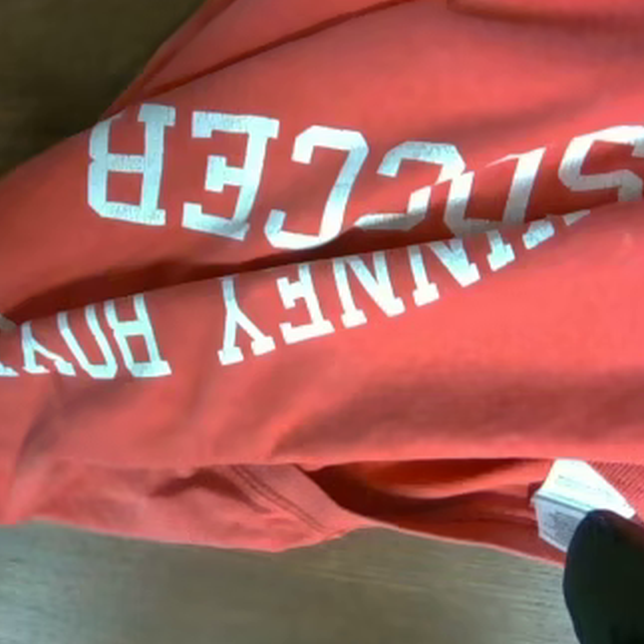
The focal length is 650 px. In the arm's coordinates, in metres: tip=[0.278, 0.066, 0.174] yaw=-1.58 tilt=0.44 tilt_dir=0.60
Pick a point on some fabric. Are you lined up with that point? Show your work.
Fabric: pixel (463, 232)
Spot straight below the gripper: (378, 361)
Error right in the image ~ 0.032 m
Error up in the image ~ 0.052 m
Image right, in the arm's axes = (cos(yaw), sin(yaw)) = (cos(-1.58), sin(-1.58)) = (-0.009, -1.000)
Image up, in the arm's axes = (-sin(yaw), cos(yaw)) = (1.000, -0.009)
Move = error right * image right + error up * image up = 0.032 * (-0.009, -1.000) + 0.052 * (1.000, -0.009) = (0.052, -0.032) m
New position = tip + move = (0.278, 0.066) + (0.052, -0.032) = (0.330, 0.034) m
Length of the move = sqrt(0.052**2 + (-0.032)**2) = 0.061 m
Lined up (within 0.02 m)? 0.061 >= 0.02, so no
